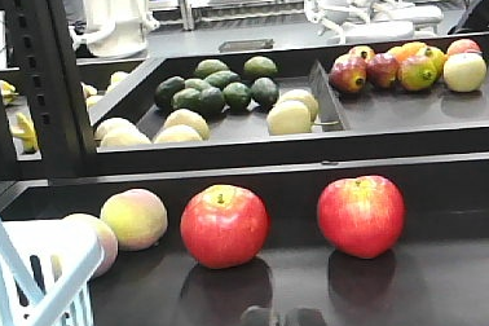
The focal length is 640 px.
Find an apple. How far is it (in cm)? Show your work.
Location: (362, 210)
Edges: (318, 223), (404, 212)
Apparent size = √((404 − 318)² + (223 − 212)²) = 87 px
Physical size ≈ 9.7 cm
Depth = focal length × physical size ÷ apparent size = 640 × 9.7 ÷ 87 = 71.4 cm
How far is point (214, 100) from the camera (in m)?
1.303
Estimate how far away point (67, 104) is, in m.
0.861
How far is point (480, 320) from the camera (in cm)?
59.9
